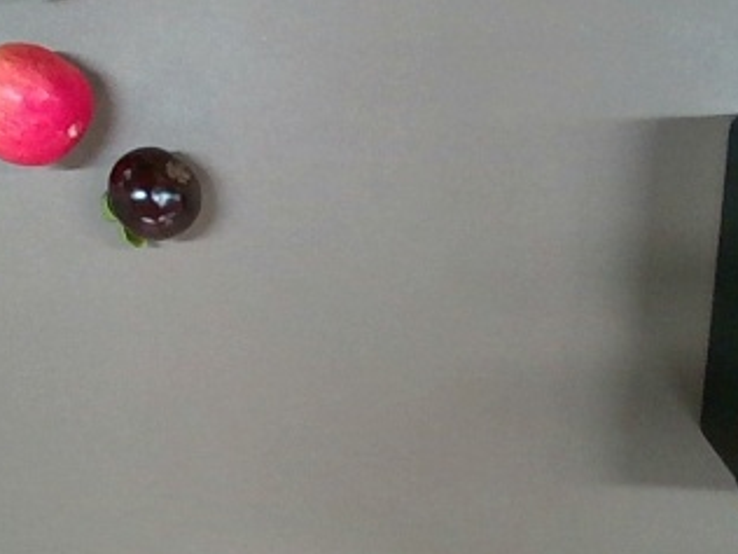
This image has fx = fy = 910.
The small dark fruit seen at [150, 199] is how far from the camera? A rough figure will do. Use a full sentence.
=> From the viewpoint of this photo, the small dark fruit seen at [150, 199] is 57 centimeters away.
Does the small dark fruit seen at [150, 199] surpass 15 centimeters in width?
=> no
